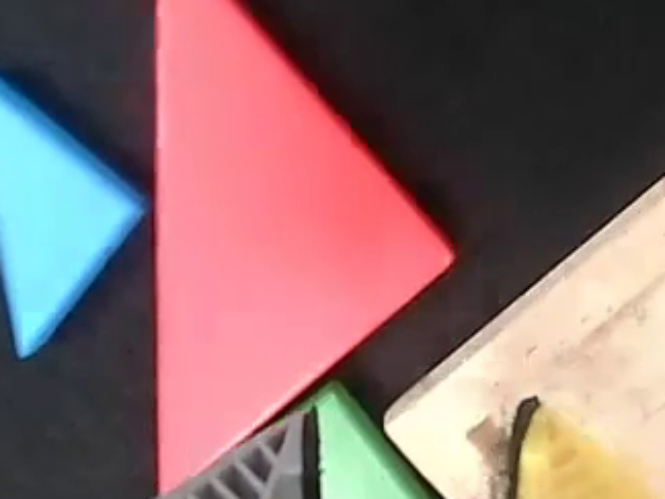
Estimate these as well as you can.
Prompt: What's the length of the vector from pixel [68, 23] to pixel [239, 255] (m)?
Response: Approximately 0.044 m.

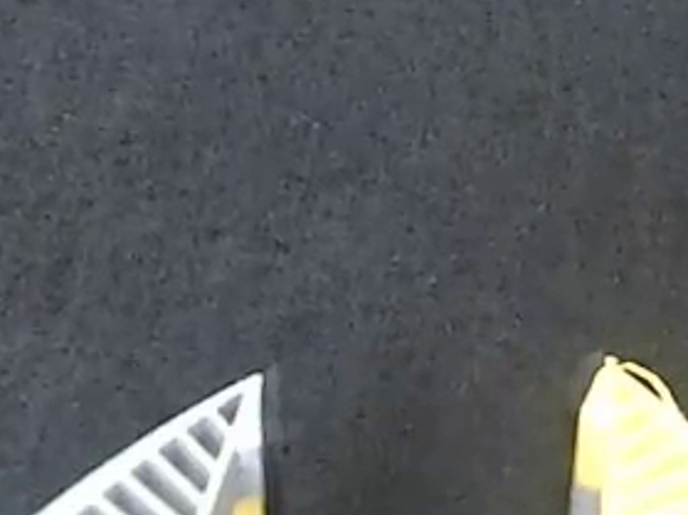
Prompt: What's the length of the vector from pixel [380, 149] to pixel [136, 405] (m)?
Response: Approximately 0.058 m.

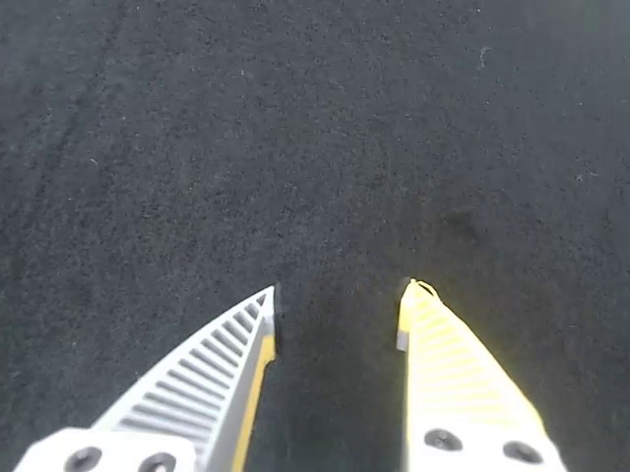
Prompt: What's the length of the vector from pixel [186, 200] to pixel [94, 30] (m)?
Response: Approximately 0.087 m.

